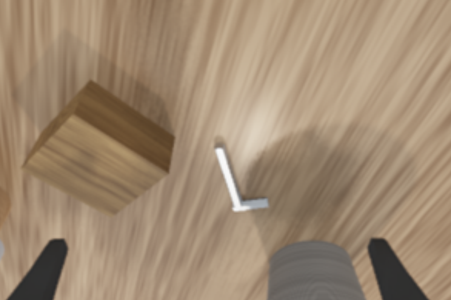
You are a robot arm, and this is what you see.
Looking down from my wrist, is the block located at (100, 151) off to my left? Yes.
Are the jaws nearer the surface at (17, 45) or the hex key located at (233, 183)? hex key located at (233, 183)
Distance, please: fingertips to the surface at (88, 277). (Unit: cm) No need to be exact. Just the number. 22
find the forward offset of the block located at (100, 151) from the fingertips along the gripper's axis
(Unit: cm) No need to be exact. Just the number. 6
